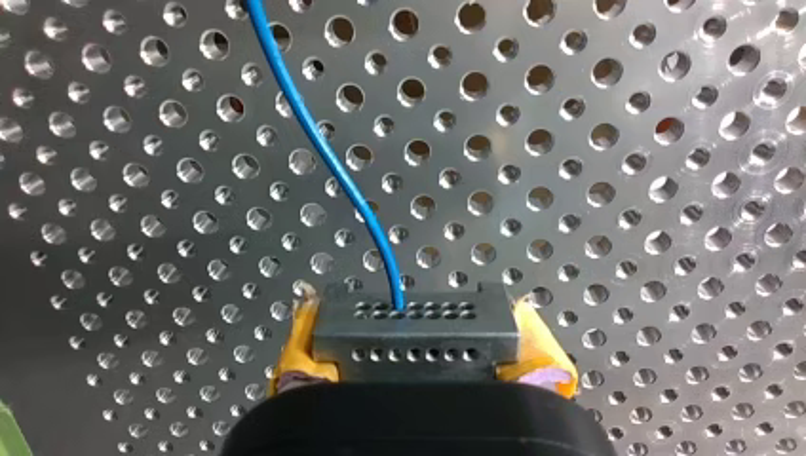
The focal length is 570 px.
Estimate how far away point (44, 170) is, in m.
0.205
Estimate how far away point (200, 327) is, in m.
0.233
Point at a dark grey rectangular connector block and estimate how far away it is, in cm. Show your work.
Location: (443, 341)
Endpoints: (314, 332), (516, 332)
Apparent span = 516 - 314 = 202 px
Real span ≈ 4.2 cm
Distance from the camera = focal length × real span / apparent span = 570 × 4.2 / 202 = 11.9 cm
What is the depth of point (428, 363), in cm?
11.9
